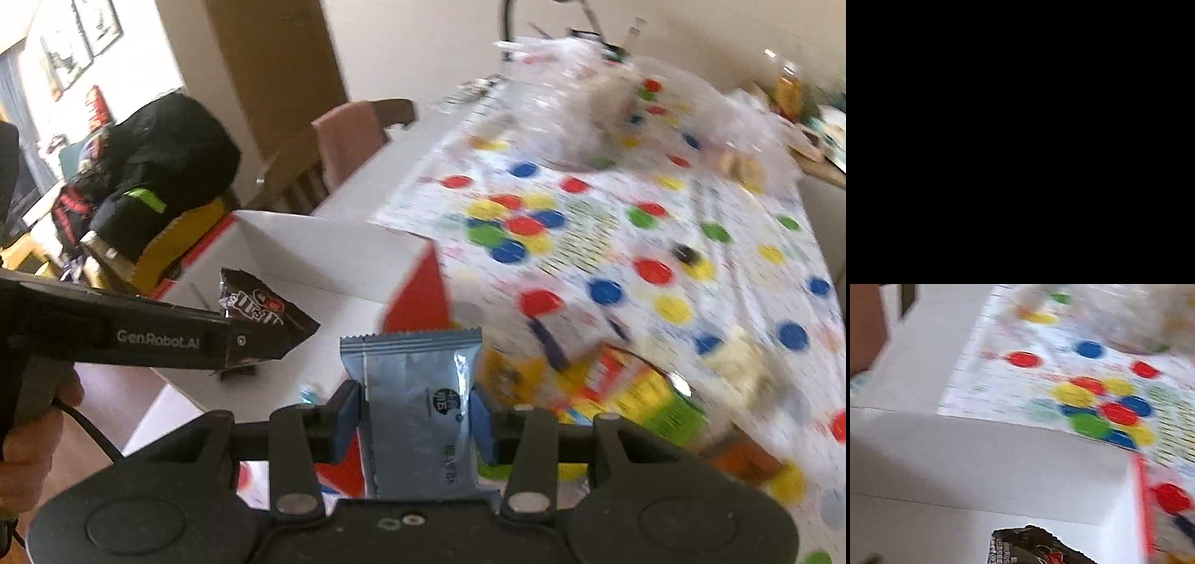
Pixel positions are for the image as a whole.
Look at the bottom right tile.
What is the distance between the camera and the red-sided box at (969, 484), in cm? 32.7
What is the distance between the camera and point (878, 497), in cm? 34.2
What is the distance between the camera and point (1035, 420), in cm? 44.3
